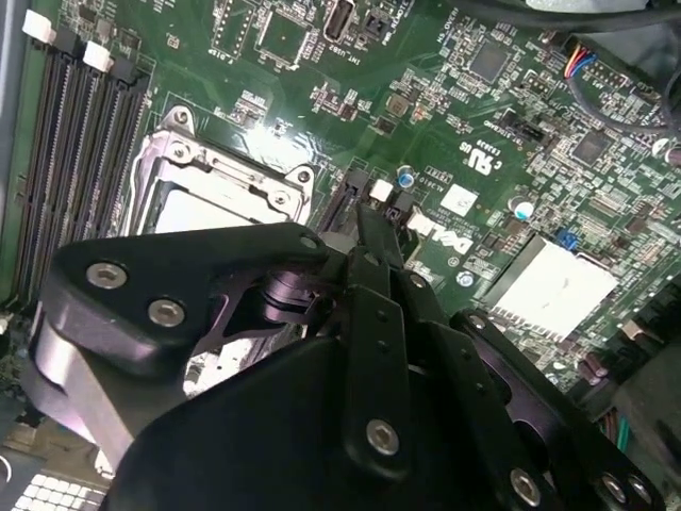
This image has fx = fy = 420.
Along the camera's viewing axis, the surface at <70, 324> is 66 millimeters out.
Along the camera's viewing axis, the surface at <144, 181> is 184 millimeters out.
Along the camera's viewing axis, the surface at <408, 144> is 177 millimeters out.
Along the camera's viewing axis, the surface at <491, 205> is 190 millimeters out.
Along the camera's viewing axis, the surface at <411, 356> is 106 millimeters out.
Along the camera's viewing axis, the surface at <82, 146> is 178 millimeters out.
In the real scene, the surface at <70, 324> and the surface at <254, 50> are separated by 130 millimeters, point to point.
